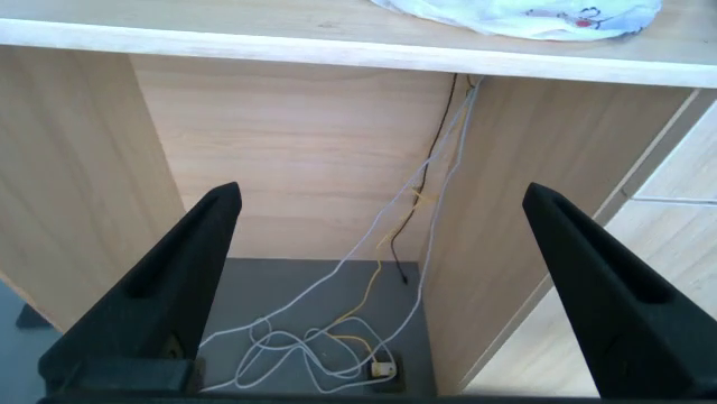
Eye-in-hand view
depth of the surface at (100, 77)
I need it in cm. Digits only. 67.7
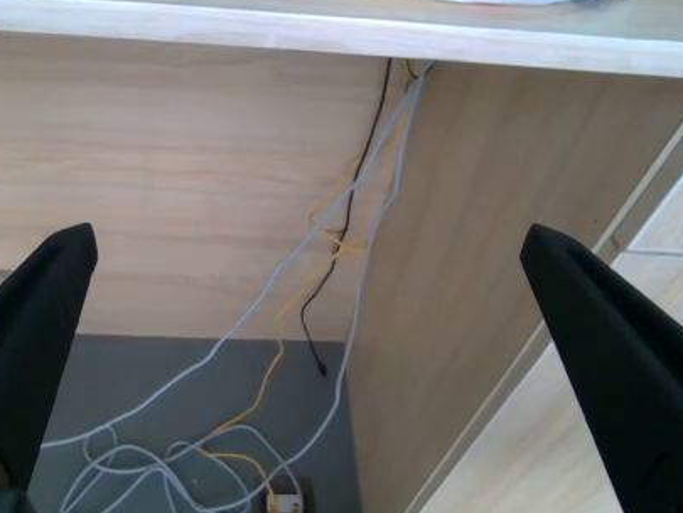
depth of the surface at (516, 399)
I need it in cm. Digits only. 56.3
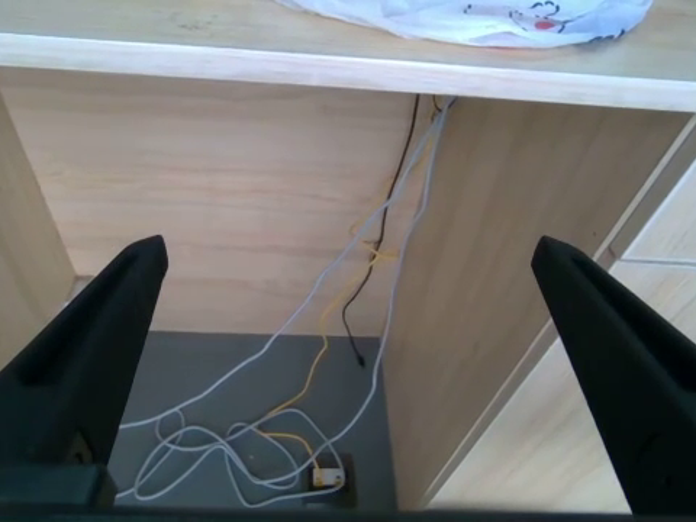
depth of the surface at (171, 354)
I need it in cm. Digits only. 120.9
